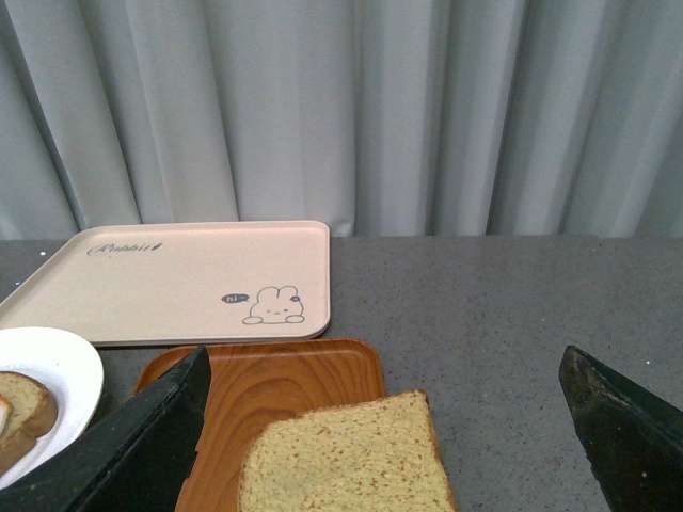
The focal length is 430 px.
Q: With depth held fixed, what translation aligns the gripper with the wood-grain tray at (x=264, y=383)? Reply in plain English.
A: 8.1 cm left and 22.8 cm down should do it.
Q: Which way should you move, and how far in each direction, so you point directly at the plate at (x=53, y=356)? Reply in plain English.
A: About 28.8 cm left and 21.5 cm down.
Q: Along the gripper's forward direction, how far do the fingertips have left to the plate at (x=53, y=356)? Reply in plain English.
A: 23.0 cm more.
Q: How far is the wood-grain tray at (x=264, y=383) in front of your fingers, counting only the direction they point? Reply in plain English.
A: Estimated 21.0 cm.
